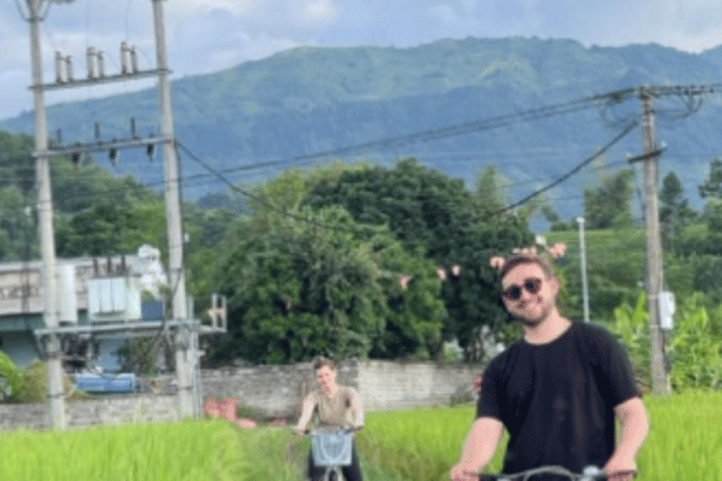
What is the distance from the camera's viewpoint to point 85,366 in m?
57.9

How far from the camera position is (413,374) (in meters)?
56.8

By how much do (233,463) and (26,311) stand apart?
42.9m

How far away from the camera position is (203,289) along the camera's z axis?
6449 cm

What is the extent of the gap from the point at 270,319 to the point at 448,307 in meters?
9.81

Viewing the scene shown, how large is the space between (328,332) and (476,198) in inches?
527

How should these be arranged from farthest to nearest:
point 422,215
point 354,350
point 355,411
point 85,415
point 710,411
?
point 422,215 > point 354,350 > point 85,415 > point 710,411 > point 355,411

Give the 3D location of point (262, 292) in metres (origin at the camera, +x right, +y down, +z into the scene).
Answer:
(-3.09, 1.63, 53.59)

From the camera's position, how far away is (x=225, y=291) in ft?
182

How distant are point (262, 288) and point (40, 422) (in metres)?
10.8

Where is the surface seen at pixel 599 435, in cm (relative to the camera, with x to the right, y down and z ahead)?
(88, 72, 638)

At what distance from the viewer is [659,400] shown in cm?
2502

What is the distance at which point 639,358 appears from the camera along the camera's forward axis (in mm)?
39246

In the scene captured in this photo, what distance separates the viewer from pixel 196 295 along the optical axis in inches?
2566

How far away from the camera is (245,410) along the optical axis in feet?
175

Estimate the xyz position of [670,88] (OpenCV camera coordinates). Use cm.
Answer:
(651, -320, 3625)

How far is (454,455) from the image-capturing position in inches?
574

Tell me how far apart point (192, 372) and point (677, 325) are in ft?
37.2

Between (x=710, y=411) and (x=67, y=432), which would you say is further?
(x=67, y=432)

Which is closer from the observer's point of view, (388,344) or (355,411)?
(355,411)

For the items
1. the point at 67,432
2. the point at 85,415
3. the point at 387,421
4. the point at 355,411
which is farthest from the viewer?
the point at 85,415

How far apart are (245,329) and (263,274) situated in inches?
76.1
